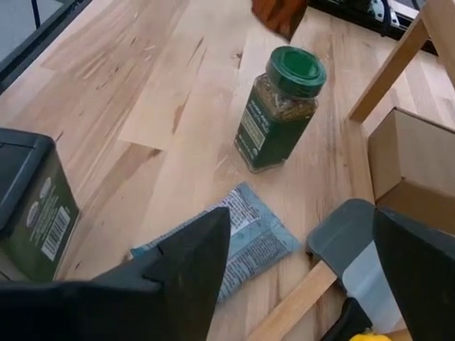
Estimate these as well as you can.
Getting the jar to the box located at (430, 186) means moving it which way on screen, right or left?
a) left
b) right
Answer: b
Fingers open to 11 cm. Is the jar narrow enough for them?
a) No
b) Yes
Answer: b
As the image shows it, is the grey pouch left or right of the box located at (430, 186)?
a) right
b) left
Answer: b
